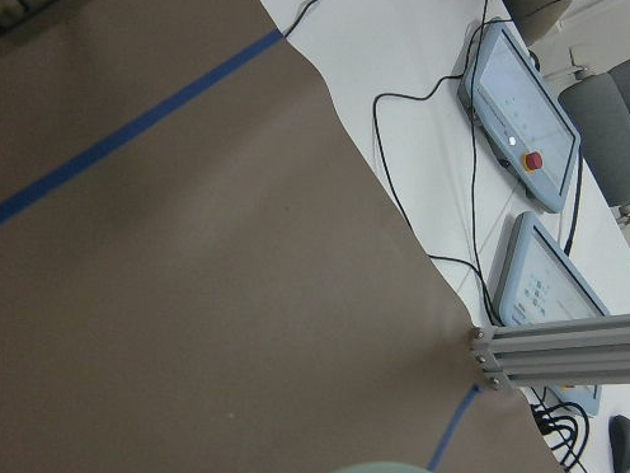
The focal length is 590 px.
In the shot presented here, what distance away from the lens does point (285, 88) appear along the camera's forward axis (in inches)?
20.27

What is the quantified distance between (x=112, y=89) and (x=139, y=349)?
0.18m

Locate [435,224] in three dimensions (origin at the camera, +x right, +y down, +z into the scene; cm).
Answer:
(16.4, -1.7, 80.1)

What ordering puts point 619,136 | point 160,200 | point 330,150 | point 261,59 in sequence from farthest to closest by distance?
1. point 619,136
2. point 330,150
3. point 261,59
4. point 160,200

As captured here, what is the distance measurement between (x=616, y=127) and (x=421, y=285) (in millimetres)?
1482

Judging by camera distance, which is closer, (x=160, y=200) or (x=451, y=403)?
(x=160, y=200)

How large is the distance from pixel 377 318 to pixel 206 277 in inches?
6.97

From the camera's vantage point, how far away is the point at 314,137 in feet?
1.73

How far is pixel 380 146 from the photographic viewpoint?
75.8cm

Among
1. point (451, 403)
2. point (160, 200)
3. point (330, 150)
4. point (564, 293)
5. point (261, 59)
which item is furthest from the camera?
point (564, 293)

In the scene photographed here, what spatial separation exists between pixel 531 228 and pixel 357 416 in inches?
21.31

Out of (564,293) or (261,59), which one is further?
(564,293)

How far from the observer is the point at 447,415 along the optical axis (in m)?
0.57

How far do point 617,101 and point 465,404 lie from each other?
4.973 ft

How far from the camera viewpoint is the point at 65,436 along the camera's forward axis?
0.34 metres

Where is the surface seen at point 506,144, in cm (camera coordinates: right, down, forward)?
(30.0, -14.5, 91.5)

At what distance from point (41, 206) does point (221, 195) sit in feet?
0.42

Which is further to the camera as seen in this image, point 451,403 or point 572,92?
point 572,92

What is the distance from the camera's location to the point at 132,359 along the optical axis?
379mm

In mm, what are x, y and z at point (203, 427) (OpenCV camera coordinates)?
(-75, 129, 401)

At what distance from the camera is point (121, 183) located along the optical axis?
39.8 cm

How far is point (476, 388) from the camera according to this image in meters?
0.61

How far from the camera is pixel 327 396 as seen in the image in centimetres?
47.6
